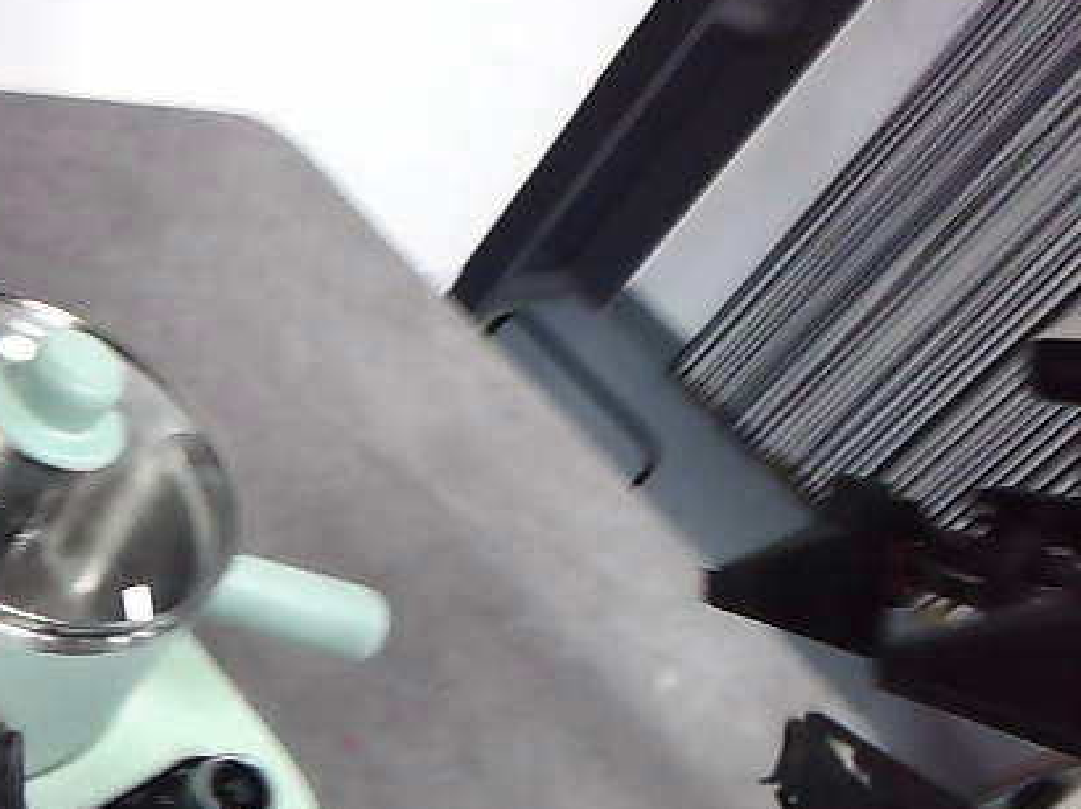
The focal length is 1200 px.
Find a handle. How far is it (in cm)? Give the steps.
Location: (307, 606)
Edge pixels: (292, 639), (311, 573)
Span in the image = √((311 − 292)² + (639 − 573)²) = 69 px
Physical span ≈ 2.8 cm
Depth = focal length × physical span / span in the image = 1200 × 2.8 / 69 = 48.7 cm
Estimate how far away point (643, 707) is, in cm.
78.6
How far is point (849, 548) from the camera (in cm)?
35.6
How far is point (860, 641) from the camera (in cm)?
35.4
